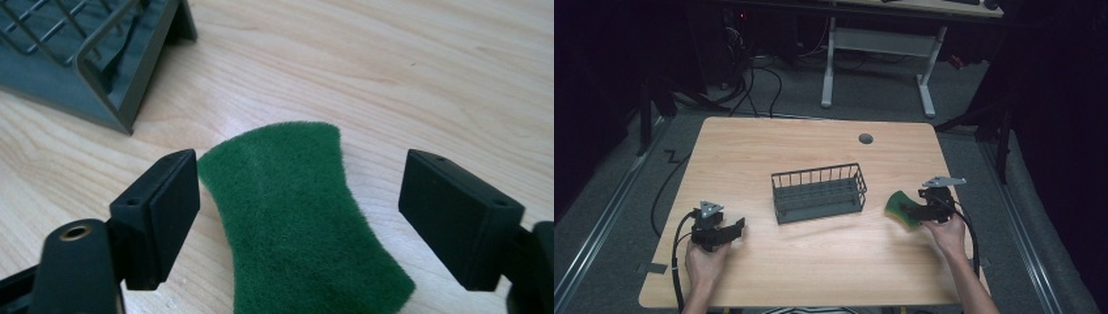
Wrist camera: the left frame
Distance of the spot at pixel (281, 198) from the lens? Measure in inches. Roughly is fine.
5 inches.
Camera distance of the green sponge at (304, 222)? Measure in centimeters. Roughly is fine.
12 centimeters.
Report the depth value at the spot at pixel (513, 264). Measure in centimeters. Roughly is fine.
6 centimeters.
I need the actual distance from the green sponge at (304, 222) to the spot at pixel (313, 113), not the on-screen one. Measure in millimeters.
84 millimeters.
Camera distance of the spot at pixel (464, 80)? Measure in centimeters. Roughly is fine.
19 centimeters.
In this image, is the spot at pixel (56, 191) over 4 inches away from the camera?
Yes.
